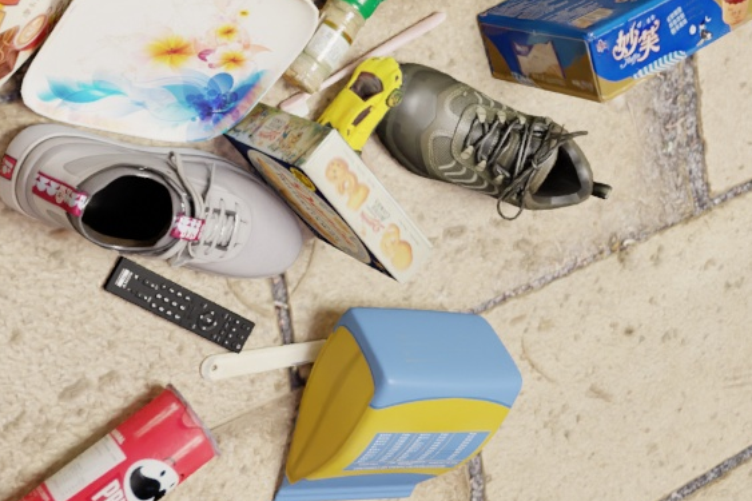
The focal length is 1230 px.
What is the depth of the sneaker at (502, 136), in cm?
108.3
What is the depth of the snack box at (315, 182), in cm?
99.0
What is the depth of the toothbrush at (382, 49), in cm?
106.8
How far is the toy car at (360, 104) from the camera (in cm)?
103.9
